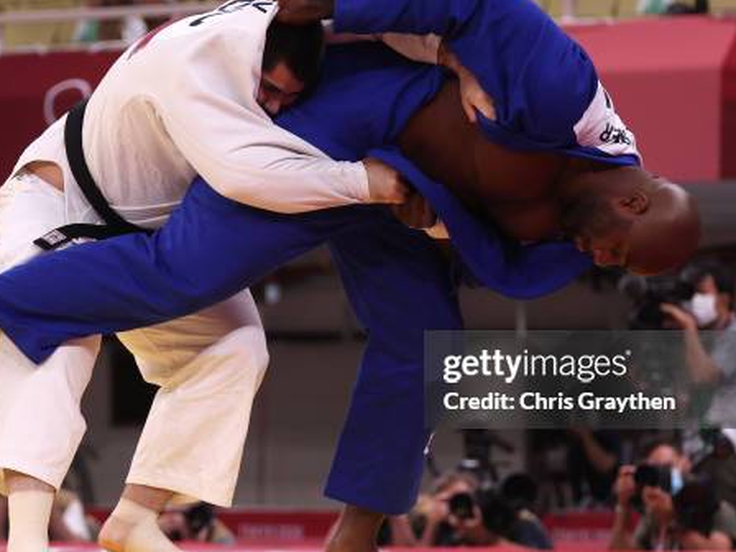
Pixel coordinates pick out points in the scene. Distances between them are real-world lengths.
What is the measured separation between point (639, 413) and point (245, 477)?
1364 cm

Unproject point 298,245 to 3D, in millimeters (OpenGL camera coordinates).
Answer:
(-112, 49, -5765)

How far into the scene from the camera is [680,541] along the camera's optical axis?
1083 cm

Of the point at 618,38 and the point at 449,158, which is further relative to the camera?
the point at 618,38

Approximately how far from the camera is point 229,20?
575 centimetres

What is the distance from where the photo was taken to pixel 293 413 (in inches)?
784

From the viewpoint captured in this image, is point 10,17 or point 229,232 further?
point 10,17

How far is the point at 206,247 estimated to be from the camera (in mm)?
5588

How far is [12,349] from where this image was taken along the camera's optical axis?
18.6 feet

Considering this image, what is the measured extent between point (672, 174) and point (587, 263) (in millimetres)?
8195

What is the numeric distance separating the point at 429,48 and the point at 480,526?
6280mm

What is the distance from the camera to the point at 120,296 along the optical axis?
220 inches

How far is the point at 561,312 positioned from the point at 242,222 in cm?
1294

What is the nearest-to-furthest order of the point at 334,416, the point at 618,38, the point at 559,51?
1. the point at 559,51
2. the point at 618,38
3. the point at 334,416

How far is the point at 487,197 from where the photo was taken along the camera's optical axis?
5779 millimetres

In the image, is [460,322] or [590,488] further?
[590,488]

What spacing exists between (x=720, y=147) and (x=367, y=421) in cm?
821

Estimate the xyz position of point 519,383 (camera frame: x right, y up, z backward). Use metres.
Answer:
(0.25, -0.18, -5.94)

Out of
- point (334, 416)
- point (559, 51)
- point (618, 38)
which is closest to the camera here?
point (559, 51)

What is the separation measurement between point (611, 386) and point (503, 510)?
636 centimetres

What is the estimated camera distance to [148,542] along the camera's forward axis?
223 inches

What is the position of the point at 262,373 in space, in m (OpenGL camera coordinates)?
(-0.18, -0.16, -6.05)

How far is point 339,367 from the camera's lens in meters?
19.9
